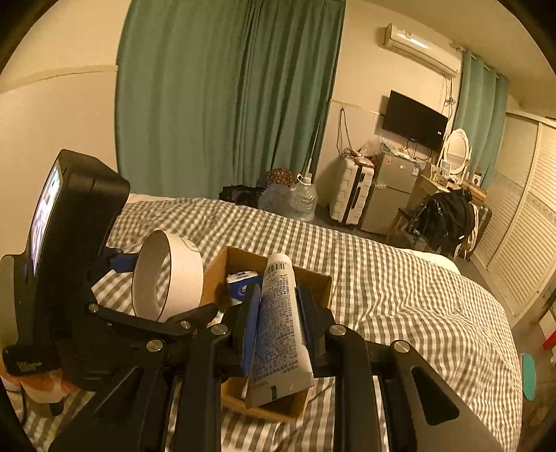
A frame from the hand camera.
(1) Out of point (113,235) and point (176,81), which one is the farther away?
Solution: point (176,81)
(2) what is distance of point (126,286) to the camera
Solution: about 28.0 centimetres
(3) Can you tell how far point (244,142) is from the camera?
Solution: about 216.4 centimetres
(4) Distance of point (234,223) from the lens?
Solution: about 54.2 centimetres
